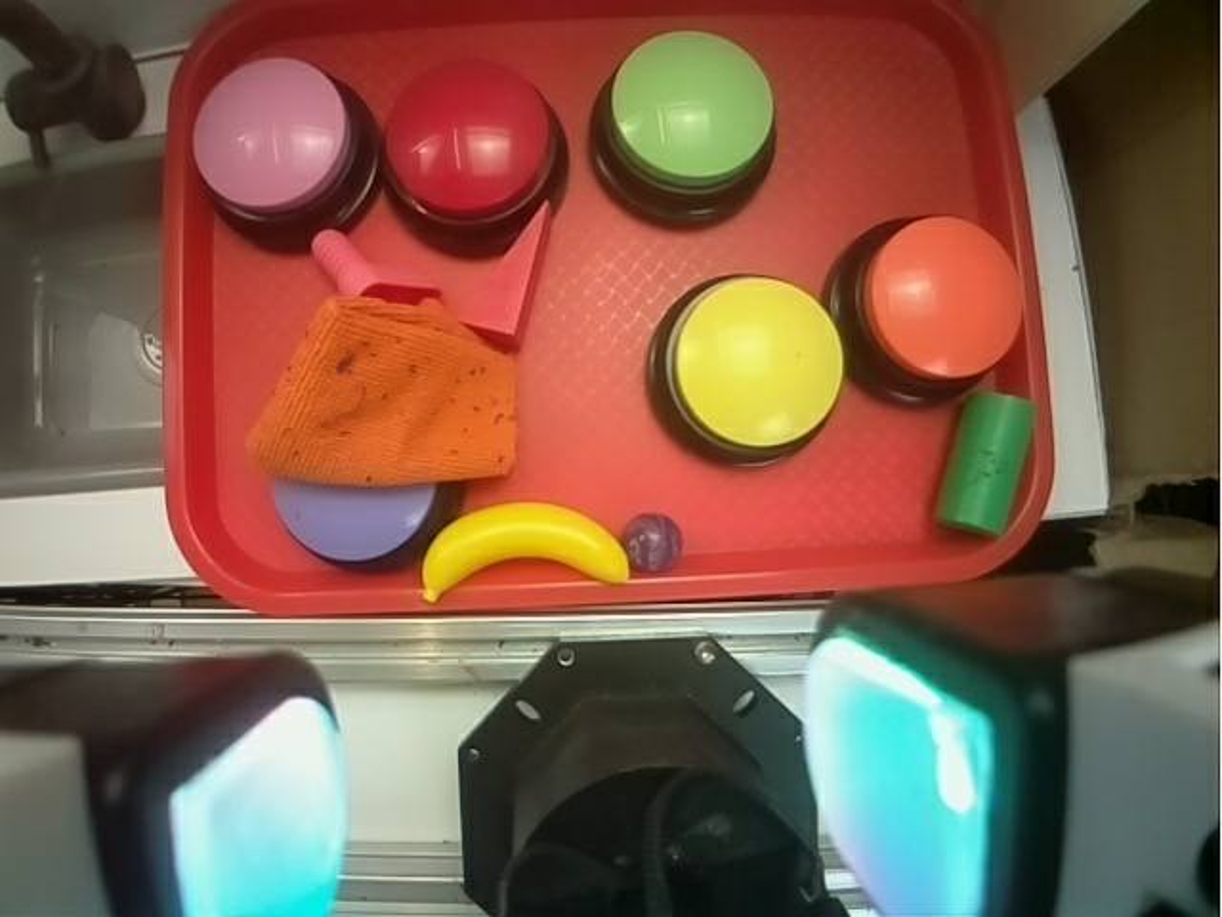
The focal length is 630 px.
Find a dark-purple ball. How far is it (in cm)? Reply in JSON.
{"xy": [655, 539], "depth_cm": 27.0}
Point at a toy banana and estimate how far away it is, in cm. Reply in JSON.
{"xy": [524, 547], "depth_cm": 26.8}
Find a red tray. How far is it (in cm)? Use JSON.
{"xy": [573, 344], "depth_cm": 29.4}
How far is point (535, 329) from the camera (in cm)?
29.3
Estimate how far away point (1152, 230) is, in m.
0.284
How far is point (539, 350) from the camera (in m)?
0.293
